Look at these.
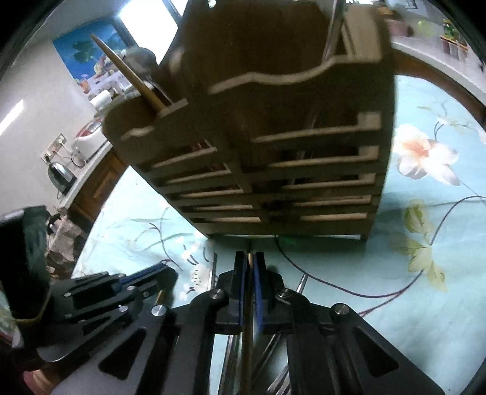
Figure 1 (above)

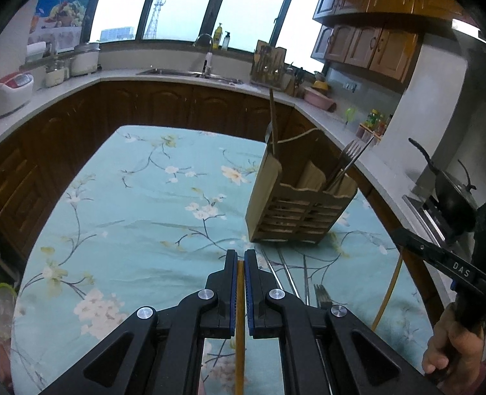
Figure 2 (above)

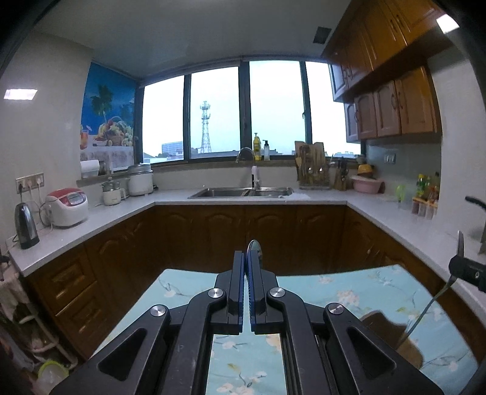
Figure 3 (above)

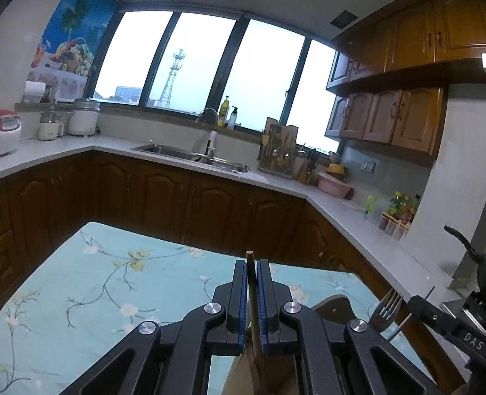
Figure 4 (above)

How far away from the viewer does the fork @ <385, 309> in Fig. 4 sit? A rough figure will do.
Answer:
The range from the camera to the fork @ <385, 309> in Fig. 4 is 168 mm.
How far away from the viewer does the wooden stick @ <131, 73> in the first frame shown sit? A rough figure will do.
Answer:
The range from the camera to the wooden stick @ <131, 73> in the first frame shown is 90 mm.
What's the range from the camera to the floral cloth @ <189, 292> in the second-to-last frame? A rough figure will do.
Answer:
Seen from the camera, the floral cloth @ <189, 292> in the second-to-last frame lies at a depth of 329 mm.
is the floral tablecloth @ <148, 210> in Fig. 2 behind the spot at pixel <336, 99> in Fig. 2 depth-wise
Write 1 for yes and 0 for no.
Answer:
0
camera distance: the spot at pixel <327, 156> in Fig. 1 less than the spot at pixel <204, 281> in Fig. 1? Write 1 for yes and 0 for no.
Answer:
1
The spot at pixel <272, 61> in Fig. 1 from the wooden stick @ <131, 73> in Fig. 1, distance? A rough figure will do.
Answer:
Measured in 3D, the distance from the spot at pixel <272, 61> in Fig. 1 to the wooden stick @ <131, 73> in Fig. 1 is 101 mm.
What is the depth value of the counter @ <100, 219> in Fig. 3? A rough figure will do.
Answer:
Measured from the camera, the counter @ <100, 219> in Fig. 3 is 708 mm away.
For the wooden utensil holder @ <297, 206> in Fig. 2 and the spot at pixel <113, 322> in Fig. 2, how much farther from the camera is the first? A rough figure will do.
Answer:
Subtracting the depth of the spot at pixel <113, 322> in Fig. 2 from that of the wooden utensil holder @ <297, 206> in Fig. 2 gives 118 mm.
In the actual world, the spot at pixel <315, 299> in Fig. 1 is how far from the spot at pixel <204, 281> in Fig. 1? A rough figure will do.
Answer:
As the crow flies, the spot at pixel <315, 299> in Fig. 1 to the spot at pixel <204, 281> in Fig. 1 is 91 mm.
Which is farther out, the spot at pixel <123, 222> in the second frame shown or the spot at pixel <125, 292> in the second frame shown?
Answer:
Checking the spot at pixel <123, 222> in the second frame shown against the spot at pixel <125, 292> in the second frame shown, the farther from the camera turns out to be the spot at pixel <123, 222> in the second frame shown.
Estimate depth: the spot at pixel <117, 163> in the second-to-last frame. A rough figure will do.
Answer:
The spot at pixel <117, 163> in the second-to-last frame lies at roughly 1241 mm from the camera.
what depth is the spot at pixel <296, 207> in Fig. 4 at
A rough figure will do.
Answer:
The picture puts the spot at pixel <296, 207> in Fig. 4 at a depth of 1327 mm.
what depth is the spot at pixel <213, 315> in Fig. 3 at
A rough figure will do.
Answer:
The spot at pixel <213, 315> in Fig. 3 appears at a camera distance of 69 mm.
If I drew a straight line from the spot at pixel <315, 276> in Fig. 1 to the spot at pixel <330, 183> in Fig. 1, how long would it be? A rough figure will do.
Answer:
The actual distance between the spot at pixel <315, 276> in Fig. 1 and the spot at pixel <330, 183> in Fig. 1 is close to 67 mm.
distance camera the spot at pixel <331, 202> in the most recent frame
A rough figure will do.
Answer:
Measured from the camera, the spot at pixel <331, 202> in the most recent frame is 1303 mm away.
